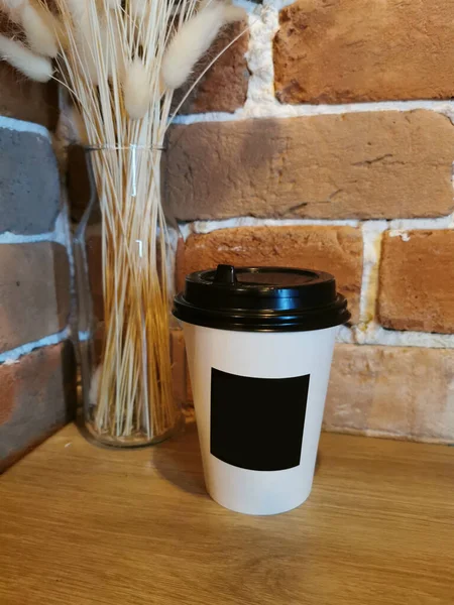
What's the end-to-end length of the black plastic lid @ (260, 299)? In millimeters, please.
Roughly 84 millimeters.
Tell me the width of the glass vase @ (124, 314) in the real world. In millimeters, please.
Roughly 55 millimeters.
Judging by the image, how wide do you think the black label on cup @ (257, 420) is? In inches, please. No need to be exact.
Roughly 2 inches.
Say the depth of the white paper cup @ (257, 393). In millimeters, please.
Roughly 365 millimeters.
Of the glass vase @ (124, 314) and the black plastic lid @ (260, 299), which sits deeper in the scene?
The glass vase.
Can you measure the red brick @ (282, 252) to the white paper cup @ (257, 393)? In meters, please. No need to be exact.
Roughly 0.12 meters.
